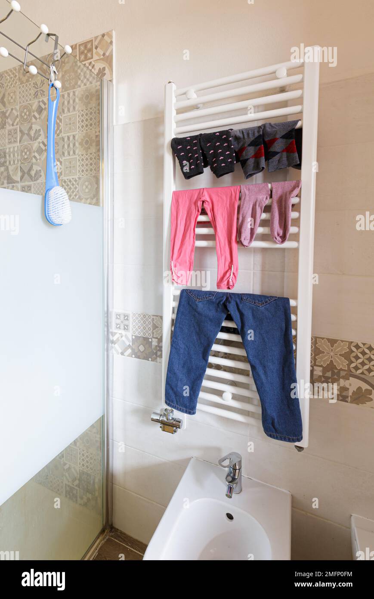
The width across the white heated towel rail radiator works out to 0.421 metres.
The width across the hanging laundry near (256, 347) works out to 0.444 metres.
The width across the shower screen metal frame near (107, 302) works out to 0.027 metres.
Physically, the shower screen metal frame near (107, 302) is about 1.791 metres in length.
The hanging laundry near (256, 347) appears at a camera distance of 1.065 metres.
